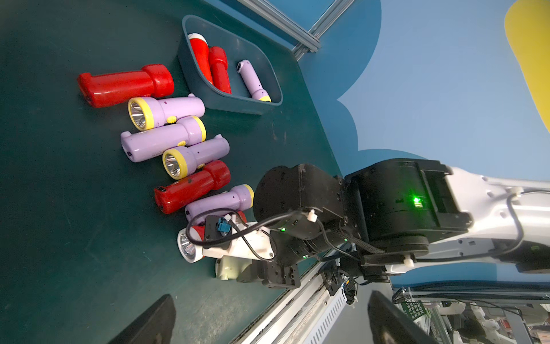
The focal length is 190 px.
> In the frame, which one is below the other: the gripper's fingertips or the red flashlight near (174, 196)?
The gripper's fingertips appear below the red flashlight near (174, 196) in the frame.
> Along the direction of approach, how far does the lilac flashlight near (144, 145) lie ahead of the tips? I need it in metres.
About 0.194 metres, forward only.
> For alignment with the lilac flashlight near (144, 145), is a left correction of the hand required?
yes
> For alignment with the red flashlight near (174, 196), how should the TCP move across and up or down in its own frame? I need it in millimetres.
The gripper should go 138 millimetres left and 54 millimetres down.
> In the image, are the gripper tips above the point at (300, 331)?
Yes.
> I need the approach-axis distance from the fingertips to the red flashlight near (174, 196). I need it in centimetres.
The red flashlight near (174, 196) is 17.4 centimetres ahead.
